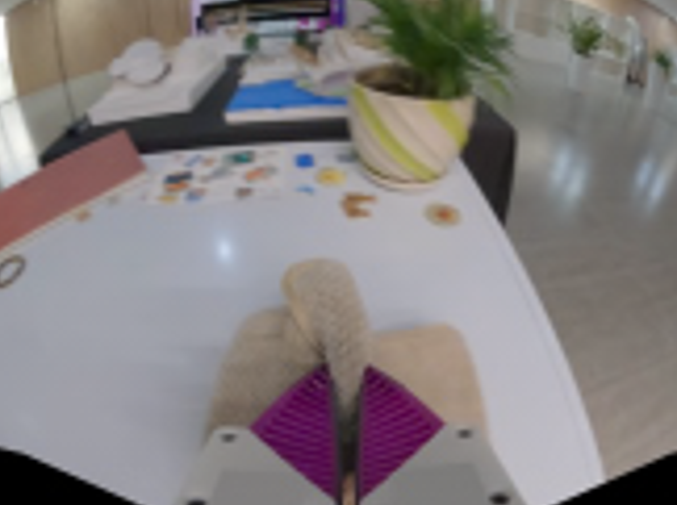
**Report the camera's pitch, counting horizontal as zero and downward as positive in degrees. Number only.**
44

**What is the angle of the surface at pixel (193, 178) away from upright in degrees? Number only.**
89

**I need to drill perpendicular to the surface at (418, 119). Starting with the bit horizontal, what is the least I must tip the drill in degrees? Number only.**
2

